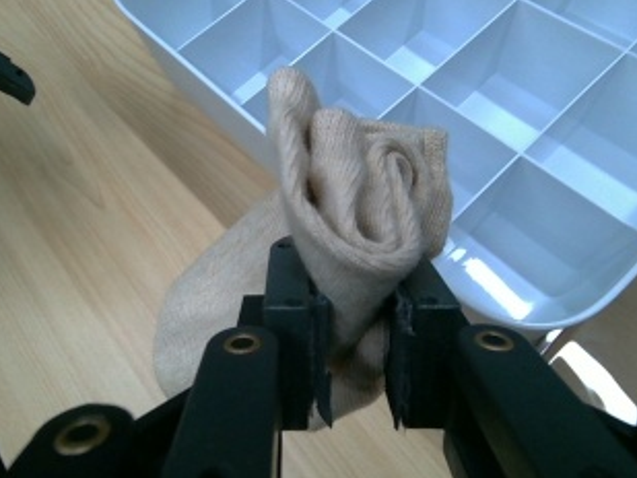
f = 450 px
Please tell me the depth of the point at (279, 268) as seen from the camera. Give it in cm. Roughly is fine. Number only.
8
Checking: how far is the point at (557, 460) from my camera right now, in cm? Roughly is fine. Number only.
5
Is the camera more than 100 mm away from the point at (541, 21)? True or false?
true
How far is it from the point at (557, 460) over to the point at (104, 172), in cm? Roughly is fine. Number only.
32
